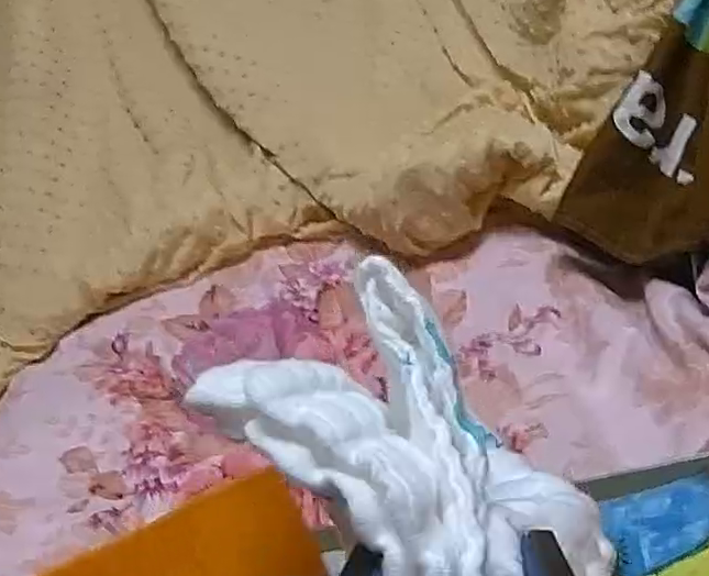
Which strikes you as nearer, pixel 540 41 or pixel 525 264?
pixel 525 264

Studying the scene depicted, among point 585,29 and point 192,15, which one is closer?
point 585,29

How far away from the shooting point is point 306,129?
32.48 inches

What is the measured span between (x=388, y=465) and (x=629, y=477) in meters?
0.290

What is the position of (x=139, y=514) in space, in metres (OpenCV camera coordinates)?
(-0.168, 0.170, 0.595)

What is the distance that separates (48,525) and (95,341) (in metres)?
0.217

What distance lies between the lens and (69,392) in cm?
71.8

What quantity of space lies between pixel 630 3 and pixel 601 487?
0.476 meters

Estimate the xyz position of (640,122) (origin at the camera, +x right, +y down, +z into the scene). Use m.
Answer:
(0.221, -0.133, 0.604)

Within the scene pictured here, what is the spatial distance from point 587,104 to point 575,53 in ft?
0.193

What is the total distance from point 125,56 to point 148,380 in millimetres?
463

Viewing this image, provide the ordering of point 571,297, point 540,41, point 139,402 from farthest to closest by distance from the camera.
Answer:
point 540,41, point 139,402, point 571,297

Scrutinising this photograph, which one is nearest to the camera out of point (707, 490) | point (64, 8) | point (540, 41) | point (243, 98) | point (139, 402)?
point (707, 490)

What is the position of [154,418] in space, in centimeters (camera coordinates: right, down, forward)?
(-17.0, 10.7, 67.0)

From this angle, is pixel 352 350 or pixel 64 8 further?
pixel 64 8

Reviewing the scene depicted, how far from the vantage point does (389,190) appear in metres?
0.687

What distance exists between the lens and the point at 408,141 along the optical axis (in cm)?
72.7

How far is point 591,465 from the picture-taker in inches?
17.74

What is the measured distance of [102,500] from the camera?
2.025 feet

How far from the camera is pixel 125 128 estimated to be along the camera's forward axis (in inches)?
36.08

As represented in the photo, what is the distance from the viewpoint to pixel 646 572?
34.4 centimetres

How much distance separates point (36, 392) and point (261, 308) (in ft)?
0.770

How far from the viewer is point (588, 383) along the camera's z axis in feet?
1.752
